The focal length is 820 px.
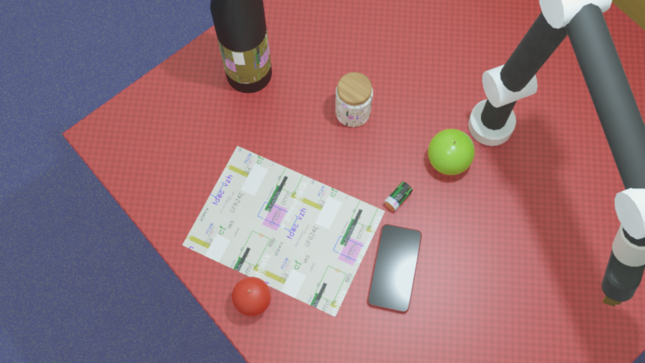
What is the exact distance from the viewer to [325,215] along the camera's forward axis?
146.8cm

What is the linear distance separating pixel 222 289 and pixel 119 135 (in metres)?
0.354

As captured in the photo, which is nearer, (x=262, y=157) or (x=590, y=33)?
(x=590, y=33)

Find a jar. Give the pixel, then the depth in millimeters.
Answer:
(353,99), 1436 millimeters

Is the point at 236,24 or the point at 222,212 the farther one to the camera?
the point at 222,212

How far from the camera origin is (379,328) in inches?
54.98

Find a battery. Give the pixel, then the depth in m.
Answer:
[398, 196], 1.454 m

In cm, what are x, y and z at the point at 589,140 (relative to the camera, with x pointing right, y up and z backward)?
(49.3, 7.5, -151.8)

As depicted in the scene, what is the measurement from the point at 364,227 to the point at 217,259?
0.266 meters

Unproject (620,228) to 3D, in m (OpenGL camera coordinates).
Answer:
(0.397, -0.063, -1.097)

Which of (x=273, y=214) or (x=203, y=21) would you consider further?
(x=203, y=21)

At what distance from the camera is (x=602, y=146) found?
4.967 feet

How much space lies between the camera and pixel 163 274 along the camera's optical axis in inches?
87.55

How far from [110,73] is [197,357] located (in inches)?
35.00

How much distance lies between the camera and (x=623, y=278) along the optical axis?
1124 millimetres

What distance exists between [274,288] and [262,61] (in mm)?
403

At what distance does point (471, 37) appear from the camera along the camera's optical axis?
5.240 ft

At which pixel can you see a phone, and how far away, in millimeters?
(394, 269), 1425 millimeters

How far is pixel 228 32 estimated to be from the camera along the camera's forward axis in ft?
4.442

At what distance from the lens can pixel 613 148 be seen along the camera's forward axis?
103.3 centimetres
